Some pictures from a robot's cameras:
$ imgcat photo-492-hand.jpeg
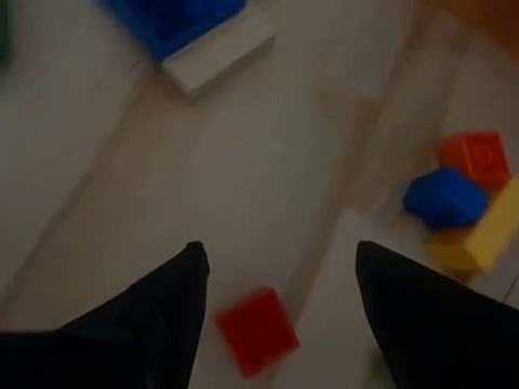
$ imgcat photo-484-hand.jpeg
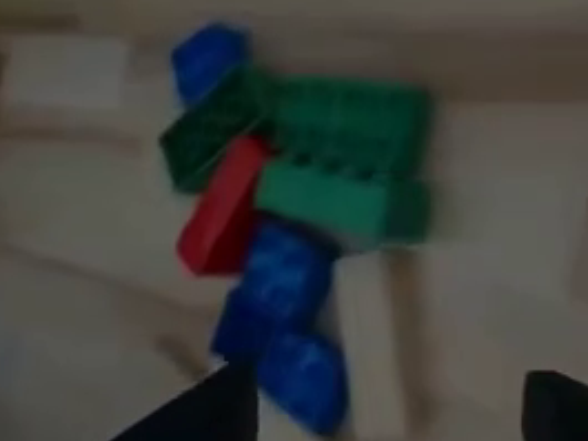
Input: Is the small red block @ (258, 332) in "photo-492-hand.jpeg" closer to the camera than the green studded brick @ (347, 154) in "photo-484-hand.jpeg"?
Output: yep
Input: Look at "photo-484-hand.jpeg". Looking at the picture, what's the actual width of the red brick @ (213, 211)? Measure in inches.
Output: 1.1 in
